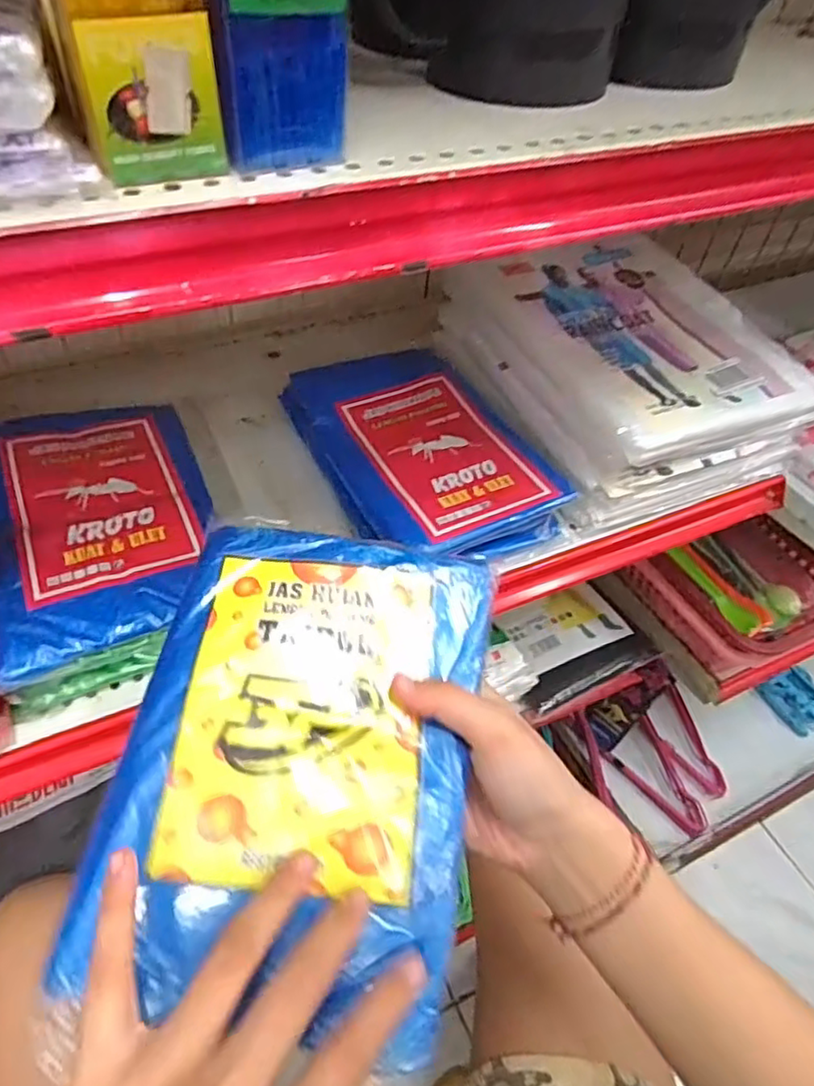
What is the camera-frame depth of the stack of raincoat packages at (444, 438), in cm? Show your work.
Opposite edges: (316, 367), (496, 540)
True span across the line of sight ≈ 17.8 cm
Apparent span = √((496 − 316)² + (540 − 367)²) = 250 px
Focal length ≈ 640 px
Distance = focal length × true span / apparent span = 640 × 17.8 / 250 = 45.6 cm
